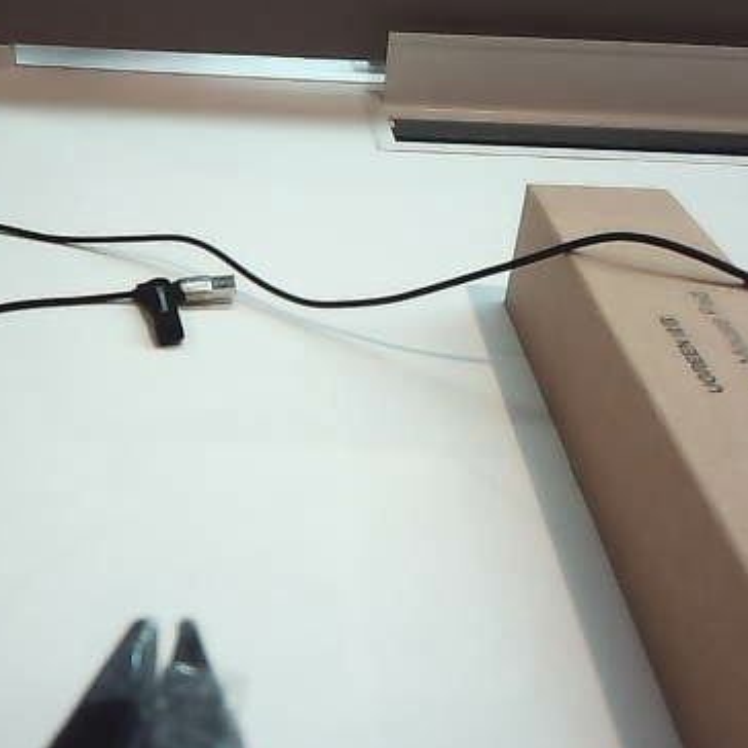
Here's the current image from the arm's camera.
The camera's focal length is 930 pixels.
Q1. whats the distance gripper tips -> the cardboard box near [738, 481]
(A) 45.1cm
(B) 10.6cm
(C) 21.8cm
A1. C

